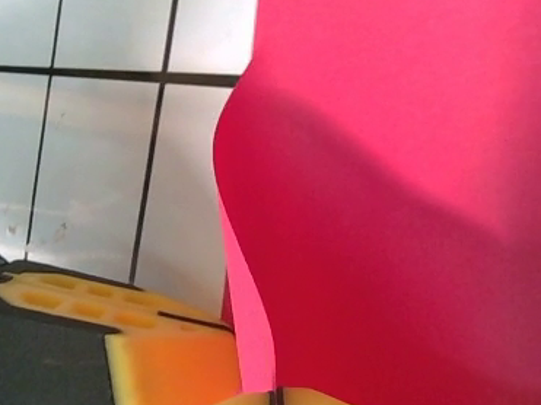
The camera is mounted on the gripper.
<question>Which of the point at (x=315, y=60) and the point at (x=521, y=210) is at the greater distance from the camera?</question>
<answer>point at (x=315, y=60)</answer>
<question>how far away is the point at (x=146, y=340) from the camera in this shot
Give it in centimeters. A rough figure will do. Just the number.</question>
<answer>13</answer>
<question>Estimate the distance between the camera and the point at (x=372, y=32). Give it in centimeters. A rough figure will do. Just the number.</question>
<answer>13</answer>
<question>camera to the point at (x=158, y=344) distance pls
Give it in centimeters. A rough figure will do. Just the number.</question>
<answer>13</answer>
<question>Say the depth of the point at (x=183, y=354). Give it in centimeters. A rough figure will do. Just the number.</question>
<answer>14</answer>
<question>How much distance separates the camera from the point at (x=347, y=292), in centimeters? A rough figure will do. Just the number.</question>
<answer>13</answer>
